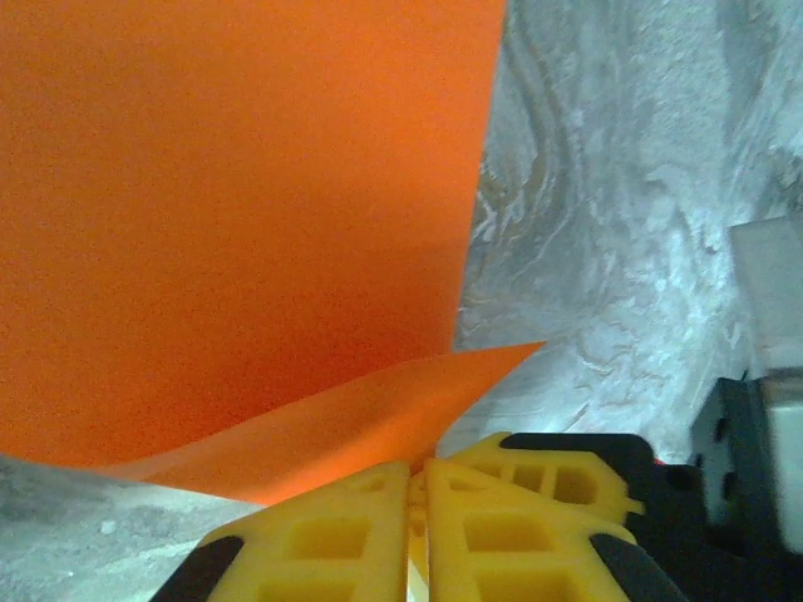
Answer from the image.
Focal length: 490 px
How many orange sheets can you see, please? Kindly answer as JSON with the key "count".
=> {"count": 1}
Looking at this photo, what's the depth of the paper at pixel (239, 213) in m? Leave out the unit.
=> 0.080
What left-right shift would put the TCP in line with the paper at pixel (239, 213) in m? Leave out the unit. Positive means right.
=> -0.029
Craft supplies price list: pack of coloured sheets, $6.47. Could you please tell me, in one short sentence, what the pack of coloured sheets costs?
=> The pack of coloured sheets costs $6.47.
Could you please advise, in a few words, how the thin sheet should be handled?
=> Grip gently and avoid creasing it.
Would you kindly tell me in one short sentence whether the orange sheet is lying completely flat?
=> No, its lower edge is curled or folded up.
